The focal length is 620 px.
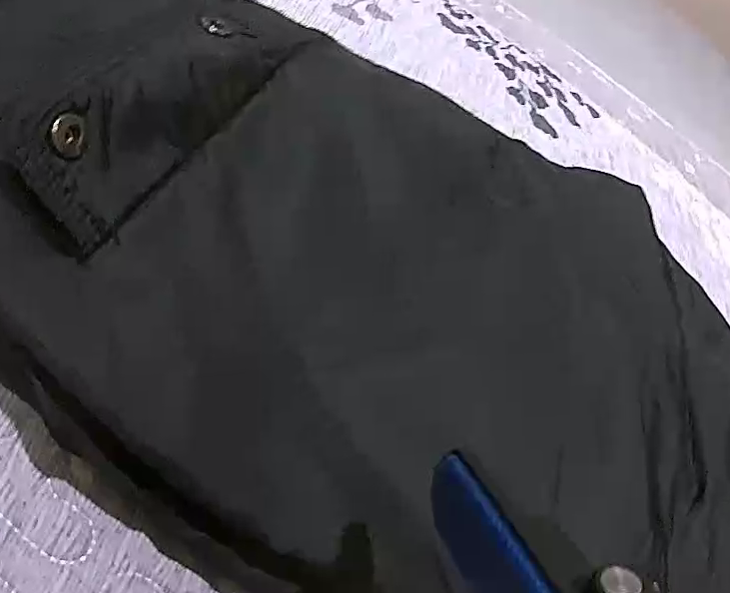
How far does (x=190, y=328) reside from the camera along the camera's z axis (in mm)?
155

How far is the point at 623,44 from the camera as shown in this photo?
2.664 feet

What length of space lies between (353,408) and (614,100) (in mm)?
585

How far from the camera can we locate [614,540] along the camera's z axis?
0.632 ft

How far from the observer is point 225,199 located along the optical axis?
0.581 ft

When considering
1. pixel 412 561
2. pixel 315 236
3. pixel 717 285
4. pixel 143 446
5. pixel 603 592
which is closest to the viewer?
pixel 603 592

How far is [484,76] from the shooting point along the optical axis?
44.0 cm

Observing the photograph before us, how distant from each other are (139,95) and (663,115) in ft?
2.370

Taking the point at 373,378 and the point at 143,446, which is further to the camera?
the point at 373,378

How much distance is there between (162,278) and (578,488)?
153 millimetres

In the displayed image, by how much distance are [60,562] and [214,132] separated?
0.451 ft

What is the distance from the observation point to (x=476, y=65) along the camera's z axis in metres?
0.444

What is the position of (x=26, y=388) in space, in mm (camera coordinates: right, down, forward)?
(-88, 25, 143)

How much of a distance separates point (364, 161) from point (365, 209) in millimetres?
21

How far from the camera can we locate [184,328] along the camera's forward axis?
0.154m

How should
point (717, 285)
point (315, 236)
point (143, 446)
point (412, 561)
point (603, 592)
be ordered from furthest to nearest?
1. point (717, 285)
2. point (315, 236)
3. point (412, 561)
4. point (143, 446)
5. point (603, 592)

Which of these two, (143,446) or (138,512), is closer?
(143,446)

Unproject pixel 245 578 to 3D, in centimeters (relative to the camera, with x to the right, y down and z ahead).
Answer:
(-3.0, 7.8, 15.5)

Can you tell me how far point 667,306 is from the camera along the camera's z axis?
0.272 meters

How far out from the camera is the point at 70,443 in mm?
143

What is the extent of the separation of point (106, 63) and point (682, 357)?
10.41 inches

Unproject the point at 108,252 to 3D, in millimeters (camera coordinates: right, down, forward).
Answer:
(-67, -12, 150)

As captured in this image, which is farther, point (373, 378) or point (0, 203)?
point (373, 378)
